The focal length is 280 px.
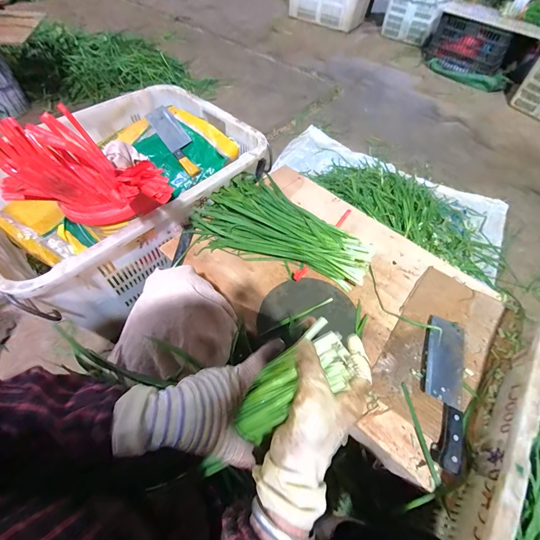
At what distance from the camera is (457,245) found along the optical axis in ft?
3.207

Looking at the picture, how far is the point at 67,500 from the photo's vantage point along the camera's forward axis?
235 millimetres

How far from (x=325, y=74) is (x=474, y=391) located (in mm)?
1814

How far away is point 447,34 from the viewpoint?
5.425 ft

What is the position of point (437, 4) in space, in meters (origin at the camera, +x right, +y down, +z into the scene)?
(1.042, -1.651, 1.714)

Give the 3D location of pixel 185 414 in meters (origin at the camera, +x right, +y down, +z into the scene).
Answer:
(-0.082, 0.140, 0.265)

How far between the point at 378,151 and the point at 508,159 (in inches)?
23.71

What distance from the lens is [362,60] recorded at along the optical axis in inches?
68.55

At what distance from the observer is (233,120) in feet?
2.577

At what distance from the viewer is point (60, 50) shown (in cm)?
132.1

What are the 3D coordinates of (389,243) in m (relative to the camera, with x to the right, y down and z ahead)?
(0.300, -0.065, 0.688)

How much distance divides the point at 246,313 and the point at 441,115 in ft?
5.142

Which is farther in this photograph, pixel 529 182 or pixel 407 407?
pixel 529 182

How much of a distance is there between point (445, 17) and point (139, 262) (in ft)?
7.405

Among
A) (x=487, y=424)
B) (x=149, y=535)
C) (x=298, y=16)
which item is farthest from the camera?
(x=298, y=16)

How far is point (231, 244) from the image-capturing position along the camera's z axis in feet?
2.126

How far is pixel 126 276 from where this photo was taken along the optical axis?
0.632m

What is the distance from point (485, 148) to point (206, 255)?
1455 millimetres

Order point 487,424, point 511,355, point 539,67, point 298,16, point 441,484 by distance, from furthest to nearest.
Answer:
point 298,16 > point 539,67 > point 511,355 > point 487,424 > point 441,484

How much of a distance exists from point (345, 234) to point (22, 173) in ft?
1.905

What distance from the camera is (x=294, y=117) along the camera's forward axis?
1.410 meters

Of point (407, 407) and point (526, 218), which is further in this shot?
point (526, 218)

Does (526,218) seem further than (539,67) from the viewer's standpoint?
No
